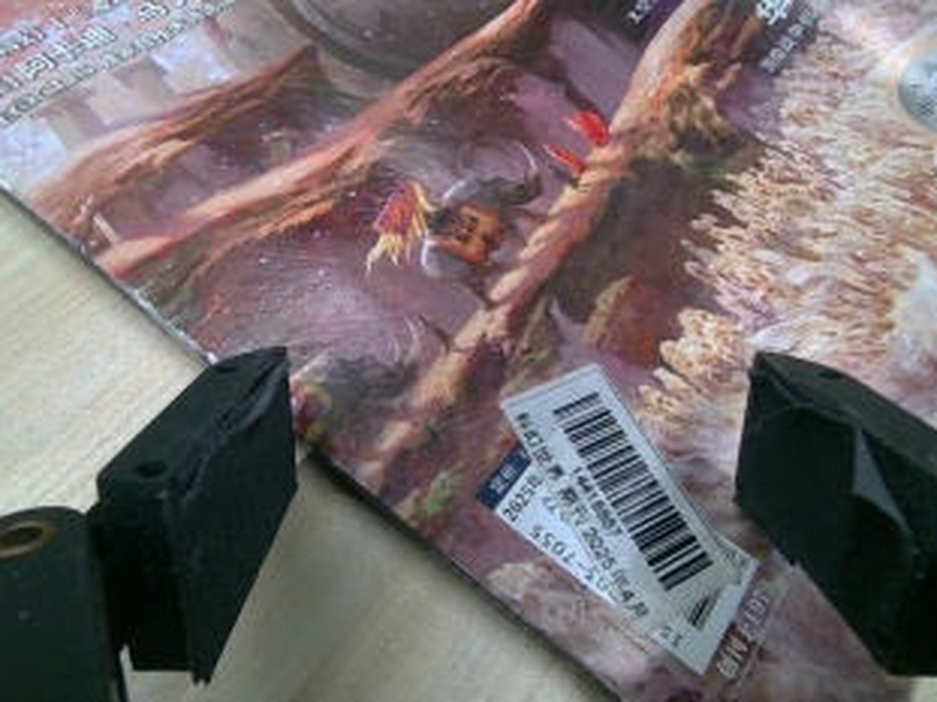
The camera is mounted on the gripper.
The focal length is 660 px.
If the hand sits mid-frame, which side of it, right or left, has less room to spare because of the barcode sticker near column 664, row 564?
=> right
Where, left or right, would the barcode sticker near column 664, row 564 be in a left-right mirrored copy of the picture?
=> left
